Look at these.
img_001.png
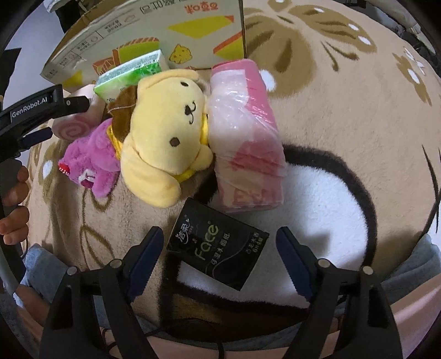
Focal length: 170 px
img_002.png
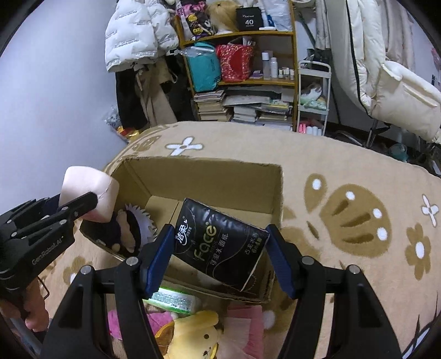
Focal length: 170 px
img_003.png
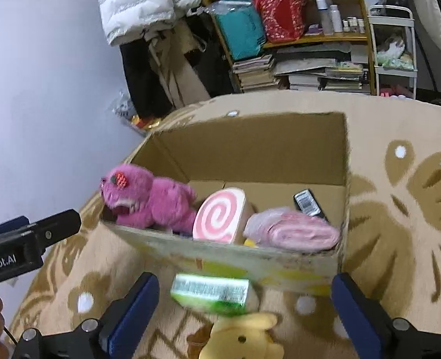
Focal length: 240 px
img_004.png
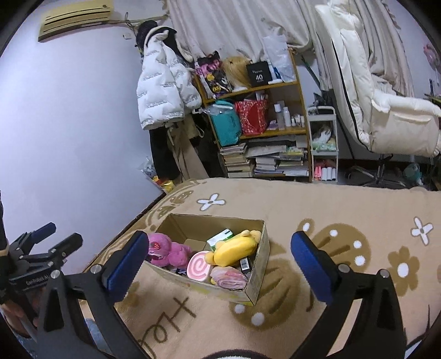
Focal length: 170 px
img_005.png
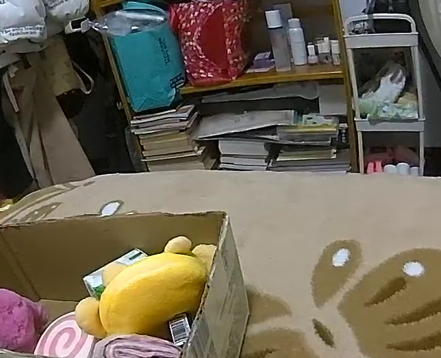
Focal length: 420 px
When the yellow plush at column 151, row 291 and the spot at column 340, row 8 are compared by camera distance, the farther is the spot at column 340, row 8.
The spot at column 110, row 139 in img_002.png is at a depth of 1093 millimetres.
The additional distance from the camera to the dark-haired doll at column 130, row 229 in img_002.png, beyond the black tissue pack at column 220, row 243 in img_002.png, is 115 millimetres.
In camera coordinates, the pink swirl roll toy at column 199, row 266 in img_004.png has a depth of 326 millimetres.
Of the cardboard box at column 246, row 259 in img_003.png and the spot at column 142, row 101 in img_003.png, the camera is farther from the spot at column 142, row 101 in img_003.png.
